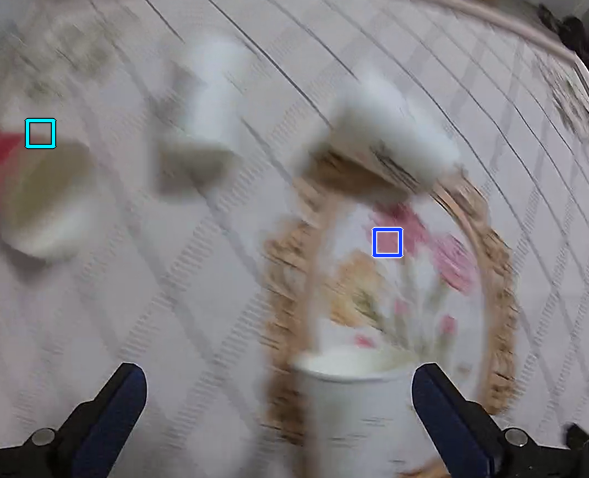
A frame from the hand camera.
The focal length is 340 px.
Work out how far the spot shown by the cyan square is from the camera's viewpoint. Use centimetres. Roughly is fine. approximately 25 centimeters
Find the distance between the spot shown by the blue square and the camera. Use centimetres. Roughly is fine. approximately 25 centimeters
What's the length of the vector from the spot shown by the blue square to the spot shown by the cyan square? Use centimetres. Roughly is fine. approximately 34 centimeters
